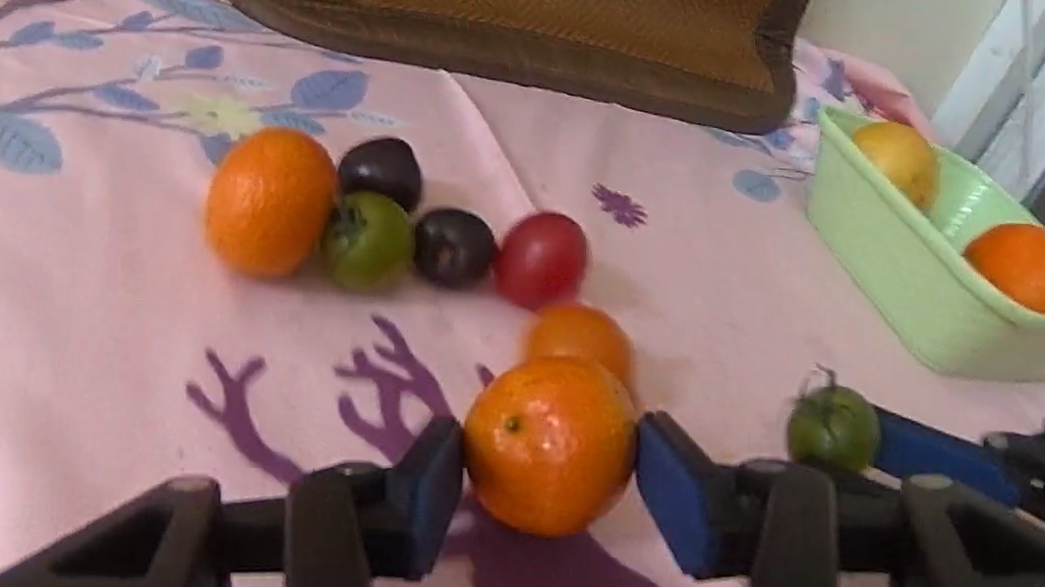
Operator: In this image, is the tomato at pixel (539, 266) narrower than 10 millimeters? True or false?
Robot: False.
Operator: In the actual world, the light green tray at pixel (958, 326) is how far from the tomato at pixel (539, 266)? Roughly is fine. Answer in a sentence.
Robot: Going straight from the light green tray at pixel (958, 326) to the tomato at pixel (539, 266) covers 192 millimeters.
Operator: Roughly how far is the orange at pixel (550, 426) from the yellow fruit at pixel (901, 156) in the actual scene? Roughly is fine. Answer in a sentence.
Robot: A string stretched from the orange at pixel (550, 426) to the yellow fruit at pixel (901, 156) would measure 290 millimeters.
